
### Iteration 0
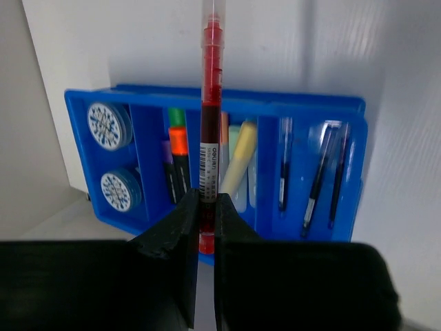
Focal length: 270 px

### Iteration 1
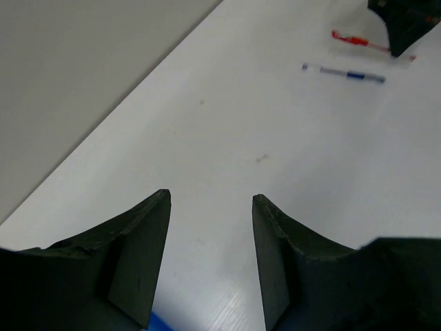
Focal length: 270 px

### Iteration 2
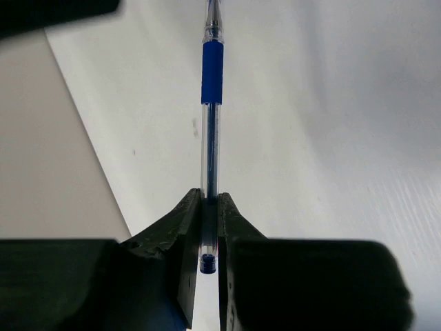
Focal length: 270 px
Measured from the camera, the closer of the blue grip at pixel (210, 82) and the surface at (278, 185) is the blue grip at pixel (210, 82).
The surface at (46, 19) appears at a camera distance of 14 centimetres.
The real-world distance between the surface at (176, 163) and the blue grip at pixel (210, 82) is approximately 29 centimetres.
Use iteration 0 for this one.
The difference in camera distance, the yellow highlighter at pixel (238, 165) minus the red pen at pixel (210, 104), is 19 centimetres.
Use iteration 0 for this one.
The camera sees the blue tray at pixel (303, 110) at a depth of 21 centimetres.
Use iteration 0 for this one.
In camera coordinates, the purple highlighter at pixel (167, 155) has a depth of 38 centimetres.
